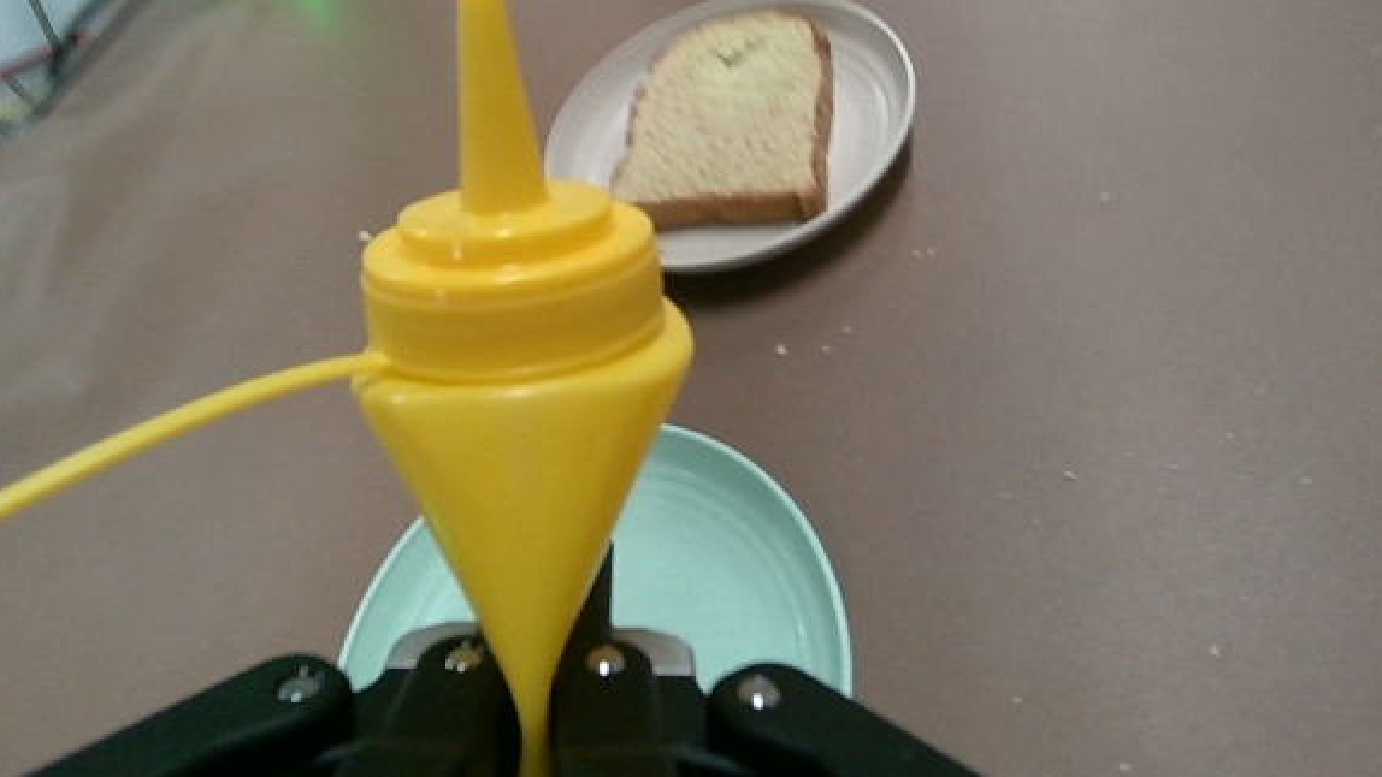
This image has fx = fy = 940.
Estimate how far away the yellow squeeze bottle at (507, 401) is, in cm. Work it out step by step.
True size ≈ 4.0 cm
Edge pixels: (386, 448), (690, 333)
Size in pixels = √((690 - 386)² + (448 - 333)²) = 325 px
Depth = focal length · true size / size in pixels = 940 · 4.0 / 325 = 11.6 cm
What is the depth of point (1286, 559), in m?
0.294
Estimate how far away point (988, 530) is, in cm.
33.3
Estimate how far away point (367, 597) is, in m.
0.375
